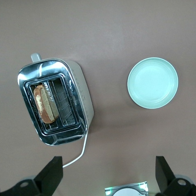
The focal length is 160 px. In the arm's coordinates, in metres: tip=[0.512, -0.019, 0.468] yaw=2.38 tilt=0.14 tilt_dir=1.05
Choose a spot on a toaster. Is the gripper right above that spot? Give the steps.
Toaster: at (79, 93)
Going straight down, the gripper lands at: (112, 88)
Offset right in the picture: about -0.094 m
Offset up in the picture: about 0.014 m (measured parallel to the ground, though from here the point appears below the landing spot)
Picture right, in the arm's axes = (cos(yaw), sin(yaw)) = (cos(2.38), sin(2.38)) = (-0.724, 0.690)
Picture up, in the arm's axes = (-sin(yaw), cos(yaw)) = (-0.690, -0.724)
Move = offset right * picture right + offset up * picture up = -0.094 * (-0.724, 0.690) + 0.014 * (-0.690, -0.724) = (0.058, -0.075) m
Goal = tip + move = (0.512, -0.019) + (0.058, -0.075) = (0.570, -0.094) m
Distance to move = sqrt(0.058^2 + (-0.075)^2) = 0.095 m
Lined up (within 0.02 m)? 0.095 >= 0.02, so no
